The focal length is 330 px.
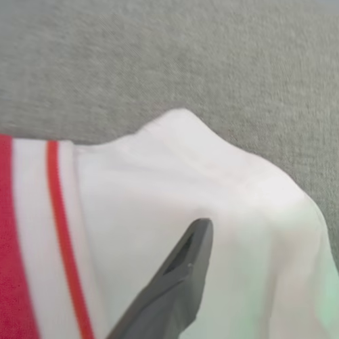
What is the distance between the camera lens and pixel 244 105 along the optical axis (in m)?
0.190

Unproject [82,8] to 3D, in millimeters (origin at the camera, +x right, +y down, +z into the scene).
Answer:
(-47, -91, 208)

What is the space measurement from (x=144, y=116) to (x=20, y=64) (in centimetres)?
6.7

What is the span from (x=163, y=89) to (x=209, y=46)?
0.037 m

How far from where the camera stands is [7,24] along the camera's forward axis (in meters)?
0.207

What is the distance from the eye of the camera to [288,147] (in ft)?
0.607

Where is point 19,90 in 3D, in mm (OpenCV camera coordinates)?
(-72, -40, 195)

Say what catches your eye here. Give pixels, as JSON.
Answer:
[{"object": "white panel", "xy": [244, 198]}]

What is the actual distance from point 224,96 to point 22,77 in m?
0.104

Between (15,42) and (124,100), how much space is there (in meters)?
0.064

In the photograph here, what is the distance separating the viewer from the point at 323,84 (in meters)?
0.184

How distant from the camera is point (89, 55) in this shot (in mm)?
204

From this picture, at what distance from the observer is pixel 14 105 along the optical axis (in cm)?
19.2

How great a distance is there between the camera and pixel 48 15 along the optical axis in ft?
0.691

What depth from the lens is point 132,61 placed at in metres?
0.202
